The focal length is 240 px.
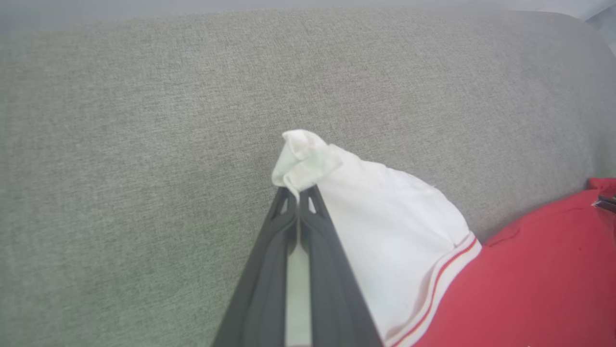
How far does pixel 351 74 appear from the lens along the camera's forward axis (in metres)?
0.214

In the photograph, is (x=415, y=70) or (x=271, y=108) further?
(x=415, y=70)

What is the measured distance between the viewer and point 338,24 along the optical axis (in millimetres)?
234

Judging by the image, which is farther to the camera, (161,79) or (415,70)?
(415,70)

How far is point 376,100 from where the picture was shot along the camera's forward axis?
0.211 m

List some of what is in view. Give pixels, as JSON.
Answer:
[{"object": "white sleeve", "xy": [308, 159]}]

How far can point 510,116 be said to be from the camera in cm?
25.1

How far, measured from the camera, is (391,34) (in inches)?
9.74

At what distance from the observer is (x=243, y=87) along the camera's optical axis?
0.606 ft

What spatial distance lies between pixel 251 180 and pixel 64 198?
0.362 ft

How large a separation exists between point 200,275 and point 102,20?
0.207m

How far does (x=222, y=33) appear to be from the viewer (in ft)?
0.652

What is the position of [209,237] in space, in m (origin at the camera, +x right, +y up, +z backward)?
(-0.061, -0.046, -0.147)

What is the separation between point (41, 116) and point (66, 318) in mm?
124

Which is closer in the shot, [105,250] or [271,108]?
[105,250]

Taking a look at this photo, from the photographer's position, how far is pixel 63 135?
144 millimetres

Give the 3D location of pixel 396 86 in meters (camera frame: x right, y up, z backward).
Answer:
(0.085, 0.073, -0.222)
